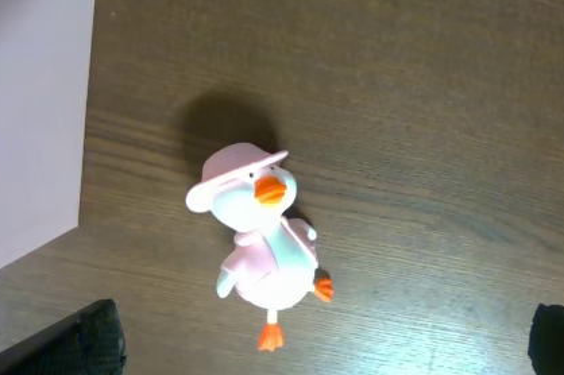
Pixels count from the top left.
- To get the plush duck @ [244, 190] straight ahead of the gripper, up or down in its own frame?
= down
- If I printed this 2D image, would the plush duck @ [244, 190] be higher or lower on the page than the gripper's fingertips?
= higher
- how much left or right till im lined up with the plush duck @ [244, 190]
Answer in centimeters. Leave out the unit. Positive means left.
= +5.0
